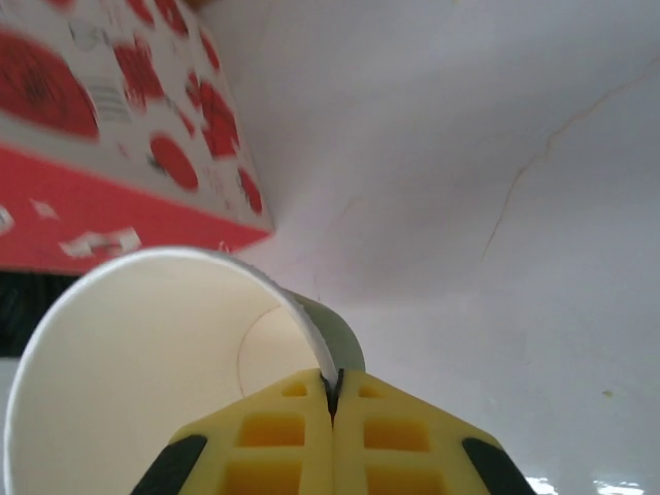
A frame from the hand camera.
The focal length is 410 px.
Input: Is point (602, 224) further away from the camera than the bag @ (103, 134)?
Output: Yes.
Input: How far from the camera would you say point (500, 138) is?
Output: About 10.8 inches.
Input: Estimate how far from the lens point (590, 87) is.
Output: About 10.2 inches.
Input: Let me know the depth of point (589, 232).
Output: About 9.8 inches.
